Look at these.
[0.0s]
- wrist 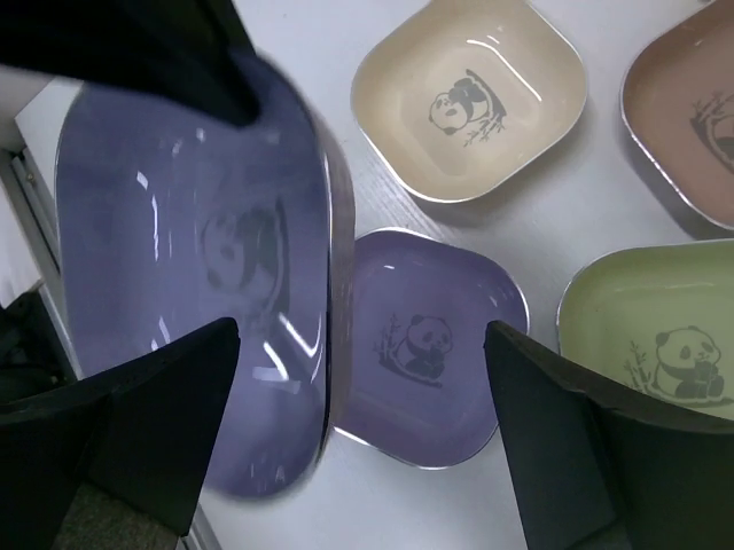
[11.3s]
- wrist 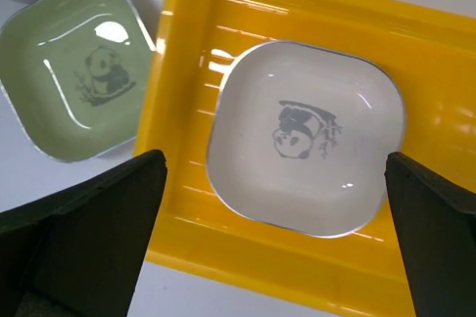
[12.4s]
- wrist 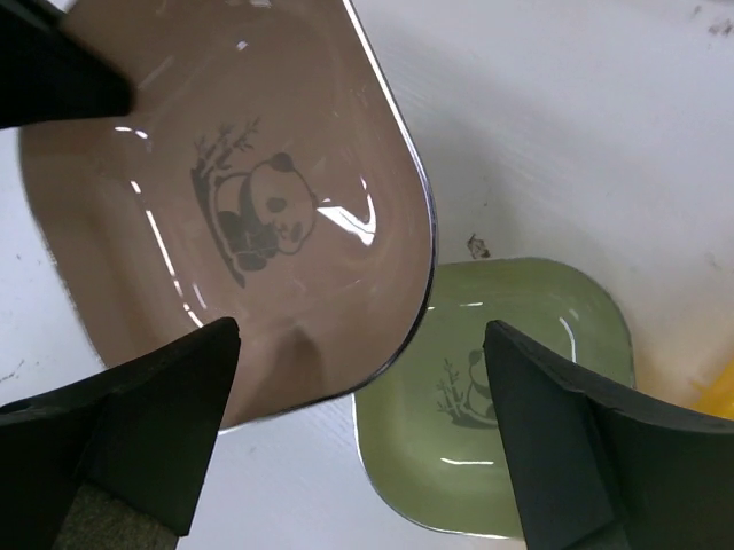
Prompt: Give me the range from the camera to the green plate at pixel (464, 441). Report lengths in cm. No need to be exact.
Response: 27 centimetres

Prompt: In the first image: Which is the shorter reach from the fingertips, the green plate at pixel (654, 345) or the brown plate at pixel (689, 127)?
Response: the green plate

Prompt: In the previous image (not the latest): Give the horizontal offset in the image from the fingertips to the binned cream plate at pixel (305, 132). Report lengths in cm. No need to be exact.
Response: right: 2 centimetres

